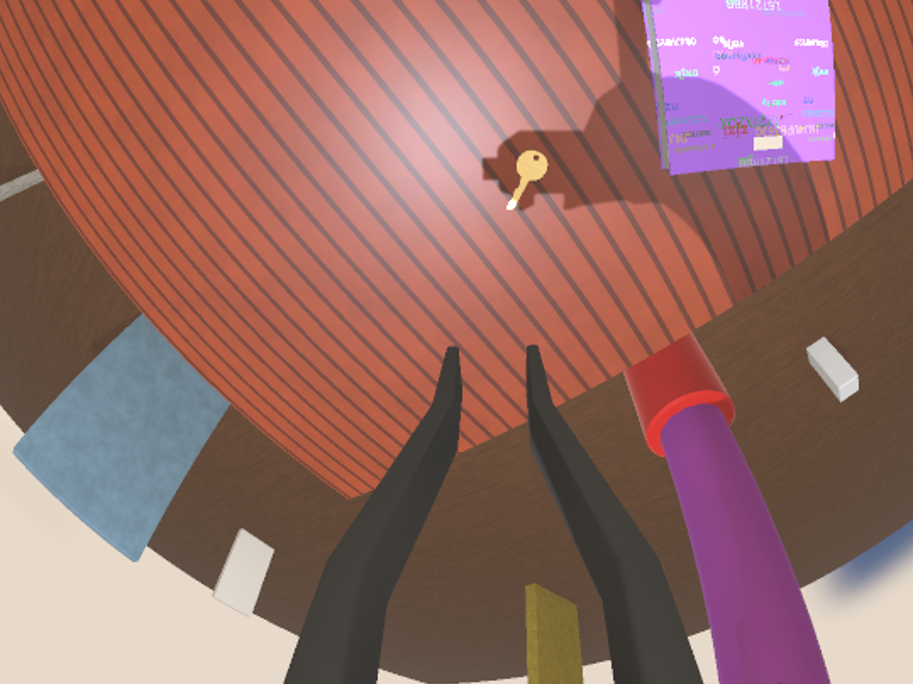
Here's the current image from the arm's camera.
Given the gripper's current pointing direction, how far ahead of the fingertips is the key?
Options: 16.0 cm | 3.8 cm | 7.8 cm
16.0 cm
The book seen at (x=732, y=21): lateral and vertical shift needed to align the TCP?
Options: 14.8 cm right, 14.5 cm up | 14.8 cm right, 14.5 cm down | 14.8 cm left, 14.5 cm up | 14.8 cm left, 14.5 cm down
14.8 cm right, 14.5 cm up
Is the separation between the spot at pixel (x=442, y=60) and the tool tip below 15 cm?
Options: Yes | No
No
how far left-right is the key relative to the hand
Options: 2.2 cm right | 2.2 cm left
2.2 cm right
